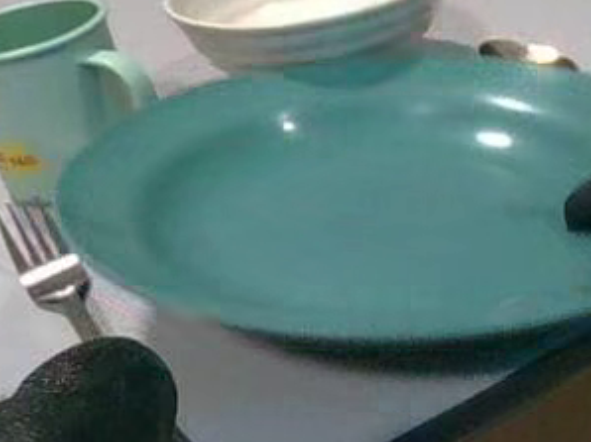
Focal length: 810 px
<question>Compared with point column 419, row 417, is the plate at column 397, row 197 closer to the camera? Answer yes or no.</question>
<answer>no</answer>
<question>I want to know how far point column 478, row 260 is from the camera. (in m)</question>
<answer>Approximately 0.297 m.</answer>
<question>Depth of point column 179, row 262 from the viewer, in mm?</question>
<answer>It's about 307 mm away.</answer>
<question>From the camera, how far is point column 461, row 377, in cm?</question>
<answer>That's 26.0 cm.</answer>
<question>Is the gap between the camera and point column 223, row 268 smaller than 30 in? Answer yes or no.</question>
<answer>yes</answer>
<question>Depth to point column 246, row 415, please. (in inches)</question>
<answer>10.4 in, roughly.</answer>
